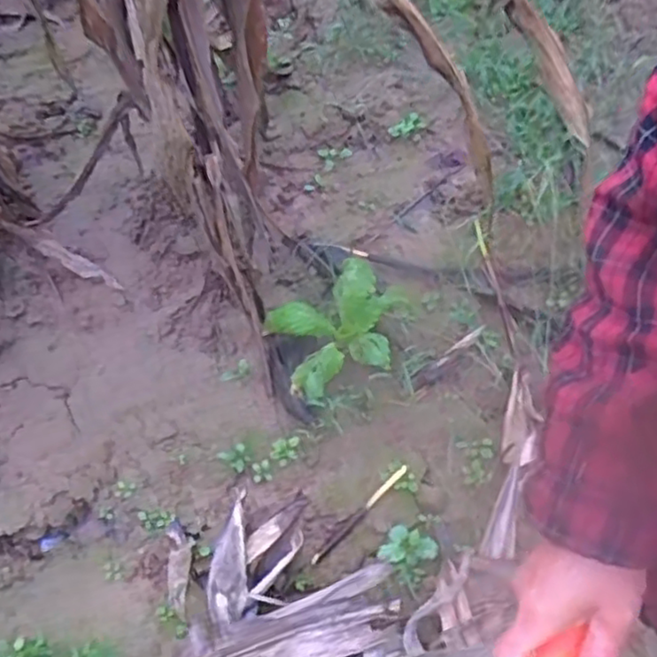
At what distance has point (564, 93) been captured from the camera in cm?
63.7

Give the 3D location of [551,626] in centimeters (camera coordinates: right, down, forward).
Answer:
(12.1, 16.2, 37.2)

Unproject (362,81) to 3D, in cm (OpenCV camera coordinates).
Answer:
(8.8, -63.8, 177.4)

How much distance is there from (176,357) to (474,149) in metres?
0.779

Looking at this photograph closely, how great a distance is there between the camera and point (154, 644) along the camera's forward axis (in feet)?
3.639

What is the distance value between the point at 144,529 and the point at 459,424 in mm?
586

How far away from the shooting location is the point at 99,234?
1542 mm

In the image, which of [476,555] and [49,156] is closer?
[476,555]

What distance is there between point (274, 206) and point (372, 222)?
23.1 centimetres

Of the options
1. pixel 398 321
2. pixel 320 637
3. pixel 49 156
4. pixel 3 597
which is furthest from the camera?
pixel 49 156

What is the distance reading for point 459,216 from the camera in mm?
1557

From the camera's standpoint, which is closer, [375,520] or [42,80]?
[375,520]

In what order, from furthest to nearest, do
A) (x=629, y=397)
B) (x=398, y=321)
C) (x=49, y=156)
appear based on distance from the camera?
(x=49, y=156), (x=398, y=321), (x=629, y=397)

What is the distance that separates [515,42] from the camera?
165.4 centimetres

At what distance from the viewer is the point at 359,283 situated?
140.4 centimetres

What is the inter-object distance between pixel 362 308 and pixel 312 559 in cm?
48.6

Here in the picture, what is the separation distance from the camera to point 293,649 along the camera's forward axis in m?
1.014

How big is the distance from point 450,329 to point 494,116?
1.963 feet

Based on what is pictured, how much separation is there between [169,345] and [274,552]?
1.733 feet

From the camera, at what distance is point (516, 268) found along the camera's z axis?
1.457 m

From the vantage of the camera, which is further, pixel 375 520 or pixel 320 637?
pixel 375 520

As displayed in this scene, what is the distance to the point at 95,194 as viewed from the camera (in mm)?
1600

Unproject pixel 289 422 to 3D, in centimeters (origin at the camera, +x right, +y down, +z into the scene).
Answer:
(-7.2, 17.3, 125.7)
